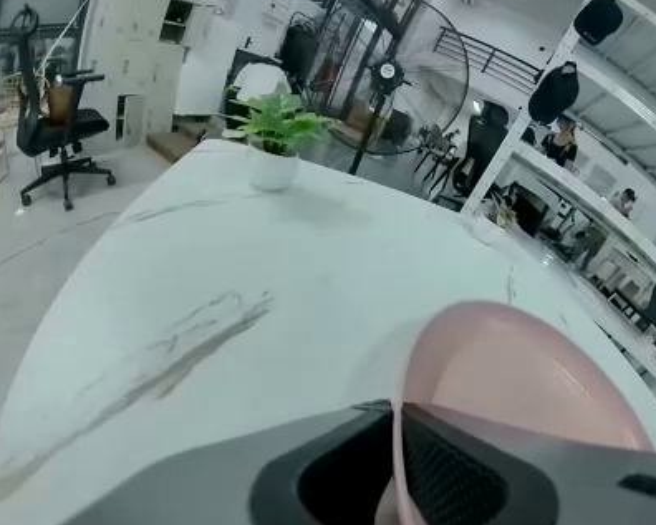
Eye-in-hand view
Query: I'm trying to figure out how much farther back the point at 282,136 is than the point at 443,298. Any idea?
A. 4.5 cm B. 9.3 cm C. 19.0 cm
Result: A. 4.5 cm
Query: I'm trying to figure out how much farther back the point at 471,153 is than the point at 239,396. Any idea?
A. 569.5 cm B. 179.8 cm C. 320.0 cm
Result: B. 179.8 cm
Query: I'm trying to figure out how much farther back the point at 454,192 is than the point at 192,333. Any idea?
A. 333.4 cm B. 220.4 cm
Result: B. 220.4 cm
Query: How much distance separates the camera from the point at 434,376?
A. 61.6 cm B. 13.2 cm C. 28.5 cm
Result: B. 13.2 cm
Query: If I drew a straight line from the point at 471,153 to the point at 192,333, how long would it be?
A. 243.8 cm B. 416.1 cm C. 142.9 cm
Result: A. 243.8 cm
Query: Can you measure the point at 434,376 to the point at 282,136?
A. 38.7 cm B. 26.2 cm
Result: B. 26.2 cm
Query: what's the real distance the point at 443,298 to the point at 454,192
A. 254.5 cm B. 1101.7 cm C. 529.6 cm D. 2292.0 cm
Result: A. 254.5 cm
